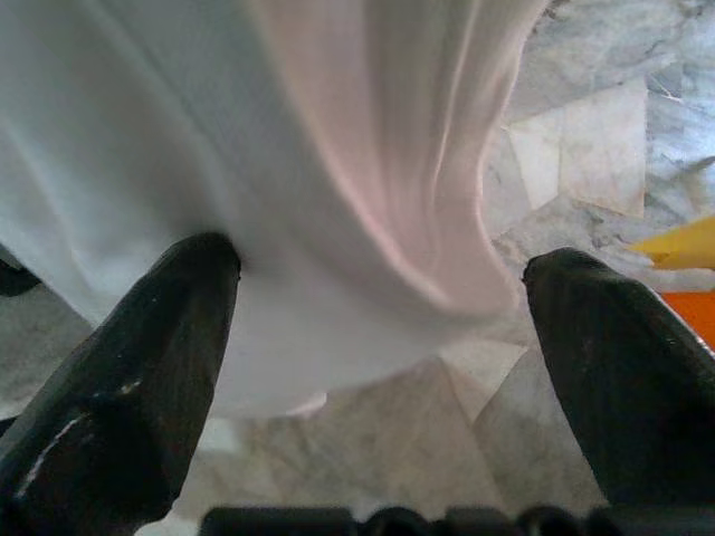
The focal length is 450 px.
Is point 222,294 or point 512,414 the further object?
point 512,414

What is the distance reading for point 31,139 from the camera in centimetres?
7.6

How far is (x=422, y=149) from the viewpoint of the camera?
101 mm

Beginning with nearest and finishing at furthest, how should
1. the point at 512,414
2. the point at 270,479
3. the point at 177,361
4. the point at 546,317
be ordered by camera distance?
the point at 177,361 < the point at 546,317 < the point at 270,479 < the point at 512,414

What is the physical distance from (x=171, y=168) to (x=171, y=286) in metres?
0.02

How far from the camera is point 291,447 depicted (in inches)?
26.52

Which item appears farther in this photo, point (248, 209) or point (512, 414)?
point (512, 414)

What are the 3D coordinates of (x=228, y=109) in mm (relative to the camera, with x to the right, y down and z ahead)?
(-21, -24, 71)

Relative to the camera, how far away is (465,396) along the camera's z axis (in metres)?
0.76

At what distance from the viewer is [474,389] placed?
764 mm

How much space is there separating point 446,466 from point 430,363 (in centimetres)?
16.5

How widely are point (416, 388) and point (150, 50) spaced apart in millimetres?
725

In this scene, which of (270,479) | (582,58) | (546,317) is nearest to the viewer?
(546,317)

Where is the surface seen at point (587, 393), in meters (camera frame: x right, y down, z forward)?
(0.039, 0.022, 0.078)

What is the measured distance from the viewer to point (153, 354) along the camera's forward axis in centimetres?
6.1

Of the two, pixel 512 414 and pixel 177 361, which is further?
pixel 512 414

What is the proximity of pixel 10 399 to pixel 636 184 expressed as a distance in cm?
113.4

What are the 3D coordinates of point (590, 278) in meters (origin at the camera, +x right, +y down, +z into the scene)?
(0.040, 0.003, 0.079)

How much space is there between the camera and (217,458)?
643mm

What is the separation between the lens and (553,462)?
30.69 inches

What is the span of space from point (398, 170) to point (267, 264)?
3.5 cm

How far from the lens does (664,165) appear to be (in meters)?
0.96
